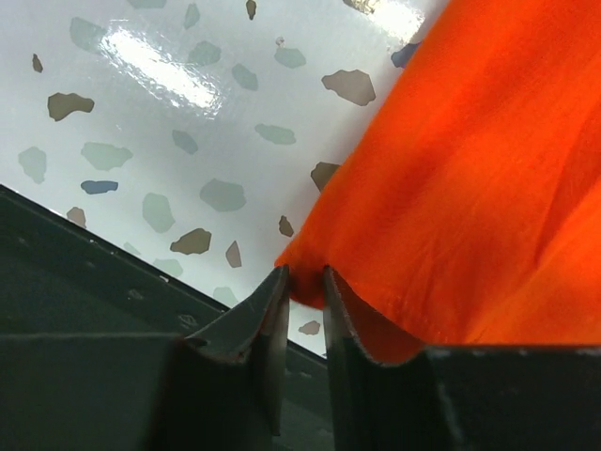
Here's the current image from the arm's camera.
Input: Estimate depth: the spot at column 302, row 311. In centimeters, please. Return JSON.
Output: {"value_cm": 18.1}
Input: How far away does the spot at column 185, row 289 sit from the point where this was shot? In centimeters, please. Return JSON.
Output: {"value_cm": 17.7}
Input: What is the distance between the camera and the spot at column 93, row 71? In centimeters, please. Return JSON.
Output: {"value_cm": 13.9}
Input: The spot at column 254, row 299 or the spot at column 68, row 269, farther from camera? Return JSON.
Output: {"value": "spot at column 68, row 269"}
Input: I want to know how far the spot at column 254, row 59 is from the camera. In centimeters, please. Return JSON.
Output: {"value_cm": 13.7}
